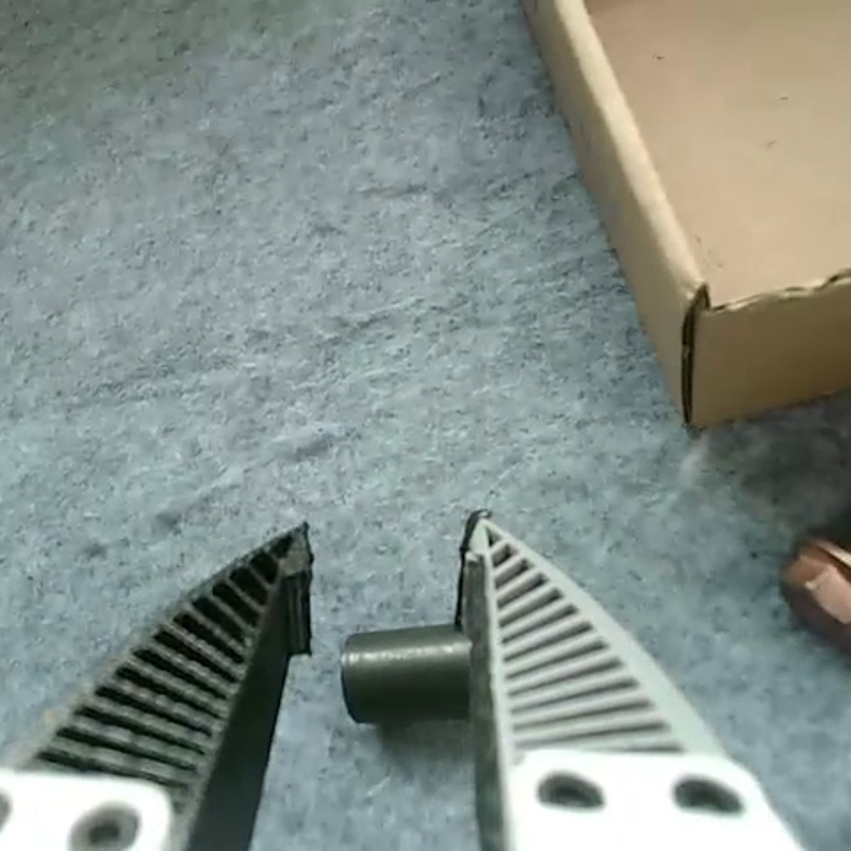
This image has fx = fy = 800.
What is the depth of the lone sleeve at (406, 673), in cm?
14.6
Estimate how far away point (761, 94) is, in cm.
18.8
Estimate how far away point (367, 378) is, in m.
0.20
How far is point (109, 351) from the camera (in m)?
0.24
